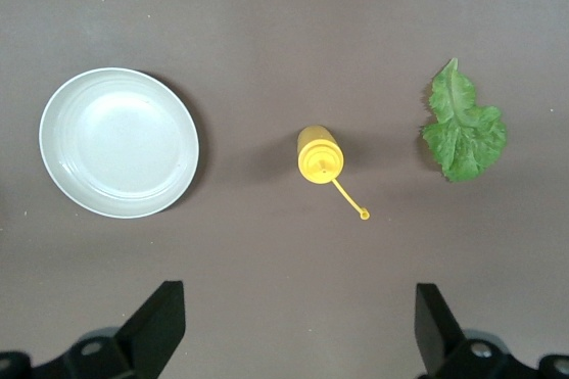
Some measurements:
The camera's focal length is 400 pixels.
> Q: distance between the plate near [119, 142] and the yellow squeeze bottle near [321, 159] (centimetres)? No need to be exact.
30 cm or so.
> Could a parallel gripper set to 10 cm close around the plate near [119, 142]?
No.
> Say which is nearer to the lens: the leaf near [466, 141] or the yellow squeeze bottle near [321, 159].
The yellow squeeze bottle is closer to the camera.
